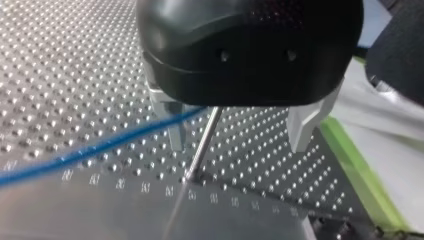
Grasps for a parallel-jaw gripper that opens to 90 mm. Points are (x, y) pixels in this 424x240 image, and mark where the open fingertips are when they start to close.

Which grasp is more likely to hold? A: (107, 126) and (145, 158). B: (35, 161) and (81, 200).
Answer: A

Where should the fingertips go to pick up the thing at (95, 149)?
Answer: [[107, 131], [122, 164]]

